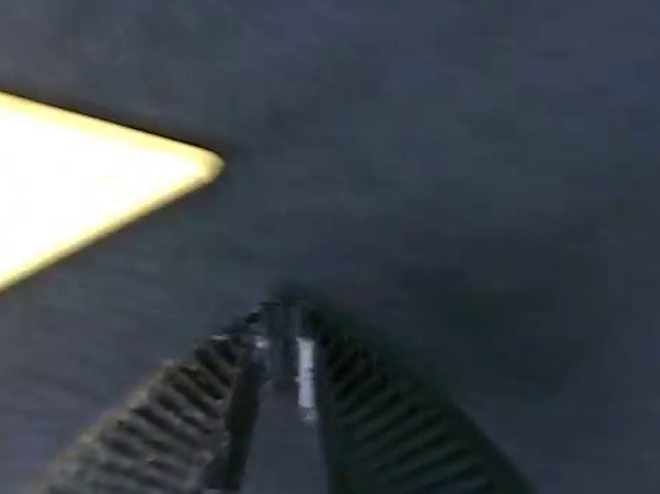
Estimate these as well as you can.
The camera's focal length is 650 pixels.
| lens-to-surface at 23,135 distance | 105 mm |
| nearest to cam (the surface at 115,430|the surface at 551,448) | the surface at 115,430 |
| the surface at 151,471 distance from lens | 87 mm |
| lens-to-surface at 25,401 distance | 127 mm |
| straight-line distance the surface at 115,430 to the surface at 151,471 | 10 mm |
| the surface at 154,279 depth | 116 mm |
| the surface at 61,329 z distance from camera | 120 mm |
